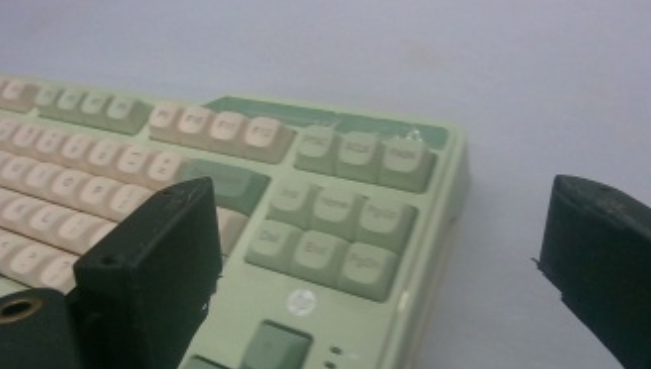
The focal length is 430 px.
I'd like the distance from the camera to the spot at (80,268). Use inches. ~2.7 inches
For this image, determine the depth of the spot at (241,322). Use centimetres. ~14.7 centimetres
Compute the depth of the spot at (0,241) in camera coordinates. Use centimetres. ~19.1 centimetres
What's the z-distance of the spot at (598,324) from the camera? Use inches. ~3.0 inches
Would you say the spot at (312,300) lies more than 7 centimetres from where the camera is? yes
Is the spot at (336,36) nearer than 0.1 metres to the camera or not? no
